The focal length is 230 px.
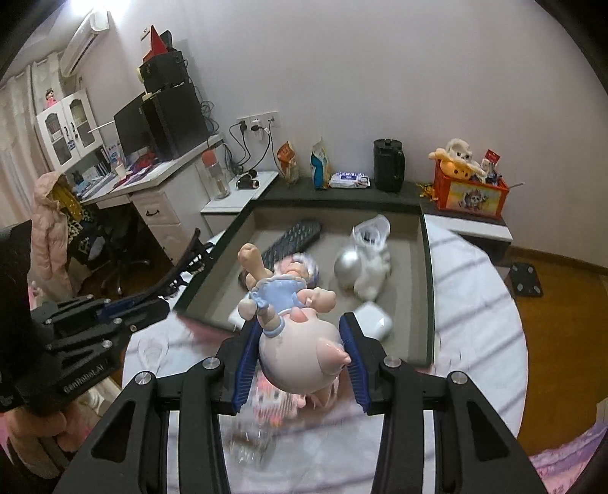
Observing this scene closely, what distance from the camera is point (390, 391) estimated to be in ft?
0.214

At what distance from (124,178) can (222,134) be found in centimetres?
70.3

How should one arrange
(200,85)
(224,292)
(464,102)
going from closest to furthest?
(224,292), (464,102), (200,85)

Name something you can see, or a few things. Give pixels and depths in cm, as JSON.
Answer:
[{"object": "pig doll", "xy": [300, 357], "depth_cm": 9.3}]

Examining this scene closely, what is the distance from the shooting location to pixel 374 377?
70 mm

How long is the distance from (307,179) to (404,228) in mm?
946

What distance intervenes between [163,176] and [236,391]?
1067 millimetres

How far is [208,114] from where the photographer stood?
42.59 inches

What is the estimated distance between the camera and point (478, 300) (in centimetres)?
23.2

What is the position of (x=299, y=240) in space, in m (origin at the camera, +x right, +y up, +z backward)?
(-0.001, 0.030, -0.344)

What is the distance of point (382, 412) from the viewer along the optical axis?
0.207ft

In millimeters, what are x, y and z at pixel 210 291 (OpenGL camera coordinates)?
(-123, -42, -306)

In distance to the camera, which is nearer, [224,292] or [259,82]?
[224,292]

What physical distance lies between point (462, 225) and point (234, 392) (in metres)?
0.982

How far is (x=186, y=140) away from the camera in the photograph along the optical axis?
975mm

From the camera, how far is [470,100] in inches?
24.88

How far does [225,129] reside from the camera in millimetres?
1144

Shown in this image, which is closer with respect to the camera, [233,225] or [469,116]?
[233,225]
